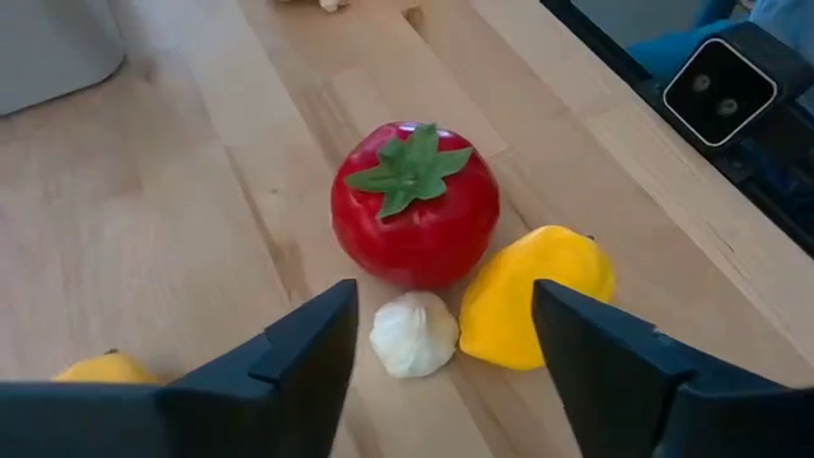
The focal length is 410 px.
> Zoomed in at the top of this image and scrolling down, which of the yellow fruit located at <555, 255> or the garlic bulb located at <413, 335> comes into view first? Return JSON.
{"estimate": "the yellow fruit"}
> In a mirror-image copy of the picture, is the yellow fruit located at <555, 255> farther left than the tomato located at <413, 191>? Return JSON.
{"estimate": "yes"}
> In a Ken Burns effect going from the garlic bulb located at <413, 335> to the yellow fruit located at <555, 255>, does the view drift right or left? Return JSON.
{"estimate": "right"}
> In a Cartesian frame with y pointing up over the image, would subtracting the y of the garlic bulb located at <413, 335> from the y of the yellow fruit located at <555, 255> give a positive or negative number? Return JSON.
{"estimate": "positive"}
